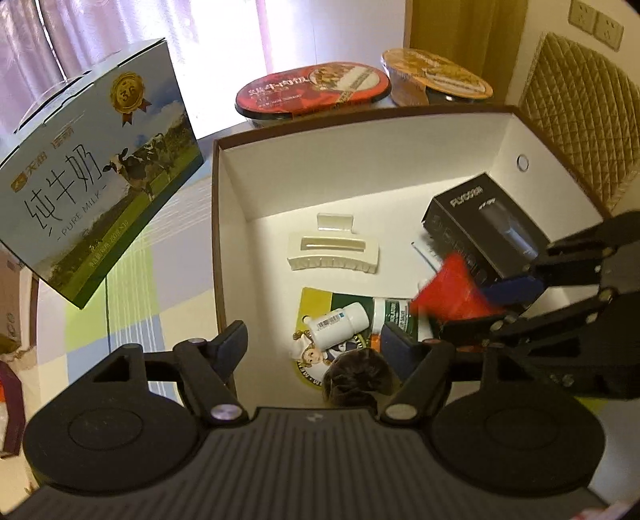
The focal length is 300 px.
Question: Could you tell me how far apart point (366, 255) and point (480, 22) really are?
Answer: 27.2 inches

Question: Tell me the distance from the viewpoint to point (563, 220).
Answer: 9.5 inches

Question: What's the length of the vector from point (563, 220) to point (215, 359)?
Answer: 13.6 inches

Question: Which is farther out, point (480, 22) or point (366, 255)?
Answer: Point (480, 22)

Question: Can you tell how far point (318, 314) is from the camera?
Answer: 10.4 inches

